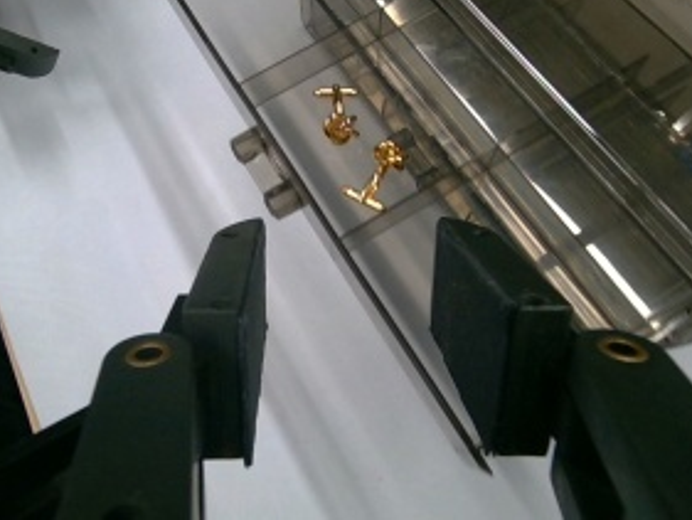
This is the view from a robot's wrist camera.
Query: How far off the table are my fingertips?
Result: 0.142 m
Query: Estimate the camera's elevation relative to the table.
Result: 0.249 m
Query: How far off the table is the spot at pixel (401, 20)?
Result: 0.083 m
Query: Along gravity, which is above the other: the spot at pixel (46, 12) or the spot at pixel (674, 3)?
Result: the spot at pixel (674, 3)
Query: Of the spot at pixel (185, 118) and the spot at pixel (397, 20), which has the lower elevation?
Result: the spot at pixel (185, 118)
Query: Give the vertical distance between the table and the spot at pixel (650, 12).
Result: 0.043 m
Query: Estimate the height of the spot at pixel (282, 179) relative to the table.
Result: 0.085 m
